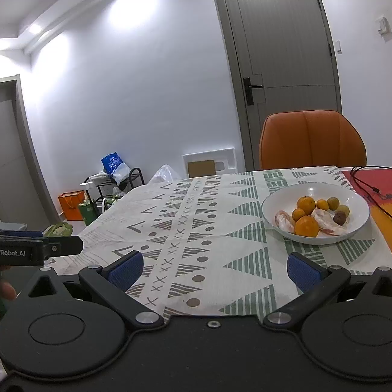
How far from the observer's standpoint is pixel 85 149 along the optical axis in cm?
221.0

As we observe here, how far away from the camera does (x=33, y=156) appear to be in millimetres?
2200

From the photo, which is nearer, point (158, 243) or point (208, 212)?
point (158, 243)

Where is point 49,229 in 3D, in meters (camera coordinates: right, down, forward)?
(-1.899, 0.414, 2.429)

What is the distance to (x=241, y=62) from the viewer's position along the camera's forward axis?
61.00 inches

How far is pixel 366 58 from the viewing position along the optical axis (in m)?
0.855

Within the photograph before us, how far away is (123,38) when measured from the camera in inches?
64.85

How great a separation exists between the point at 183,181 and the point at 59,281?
2.221ft

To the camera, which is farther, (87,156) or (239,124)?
(87,156)

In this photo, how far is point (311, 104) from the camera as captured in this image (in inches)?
60.65

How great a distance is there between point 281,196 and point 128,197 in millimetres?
480

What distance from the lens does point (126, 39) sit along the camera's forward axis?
5.396 ft

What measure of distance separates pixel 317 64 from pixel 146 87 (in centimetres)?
148.0

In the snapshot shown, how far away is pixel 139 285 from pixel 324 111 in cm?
97.9

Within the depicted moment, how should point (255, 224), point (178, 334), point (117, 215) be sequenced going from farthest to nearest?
point (117, 215) → point (255, 224) → point (178, 334)

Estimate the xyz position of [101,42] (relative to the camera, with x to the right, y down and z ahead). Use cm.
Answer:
(-95.7, -150.7, 168.8)

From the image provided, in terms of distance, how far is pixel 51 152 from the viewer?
92.57 inches

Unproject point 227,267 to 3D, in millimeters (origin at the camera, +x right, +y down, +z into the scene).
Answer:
(47, 110, 332)

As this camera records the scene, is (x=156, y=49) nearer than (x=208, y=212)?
No

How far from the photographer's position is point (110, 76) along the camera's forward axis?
1.827 m

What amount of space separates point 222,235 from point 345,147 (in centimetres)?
73.1

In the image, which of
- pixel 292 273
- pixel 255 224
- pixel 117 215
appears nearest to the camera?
pixel 292 273
